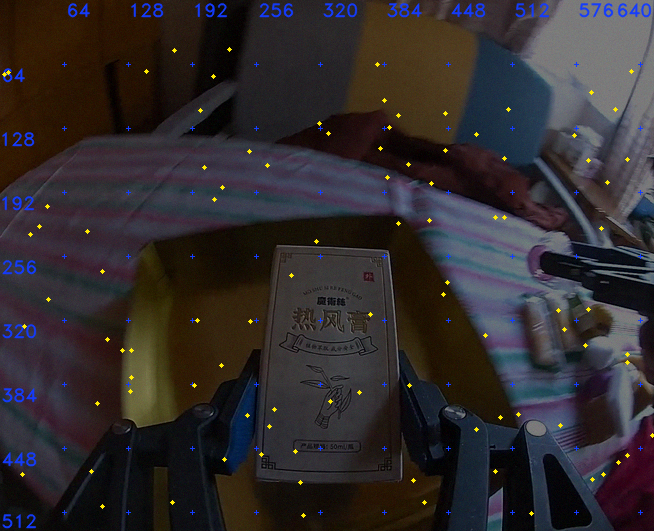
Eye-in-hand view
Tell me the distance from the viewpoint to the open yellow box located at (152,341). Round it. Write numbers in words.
Eight inches
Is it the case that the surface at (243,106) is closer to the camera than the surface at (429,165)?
No
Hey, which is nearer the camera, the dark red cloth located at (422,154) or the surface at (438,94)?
The dark red cloth located at (422,154)
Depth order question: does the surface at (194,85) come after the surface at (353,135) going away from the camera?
Yes
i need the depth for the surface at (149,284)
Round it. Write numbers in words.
Nine inches
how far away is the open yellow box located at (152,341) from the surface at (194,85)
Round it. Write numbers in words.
Forty-three inches
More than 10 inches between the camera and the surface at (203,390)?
No
